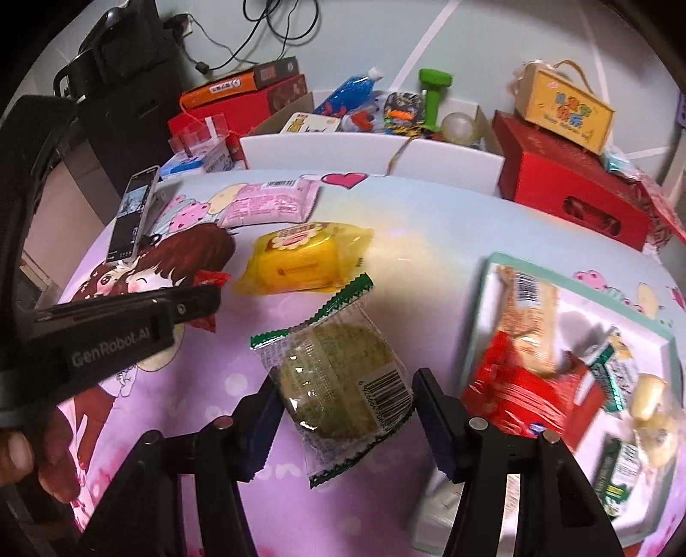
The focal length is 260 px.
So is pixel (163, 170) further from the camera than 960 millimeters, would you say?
nope
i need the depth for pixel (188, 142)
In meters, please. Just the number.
0.383
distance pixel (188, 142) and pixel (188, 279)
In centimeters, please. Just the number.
35.9
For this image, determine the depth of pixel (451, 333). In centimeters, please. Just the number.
19.4
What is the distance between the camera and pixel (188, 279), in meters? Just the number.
0.241
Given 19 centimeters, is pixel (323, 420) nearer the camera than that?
yep
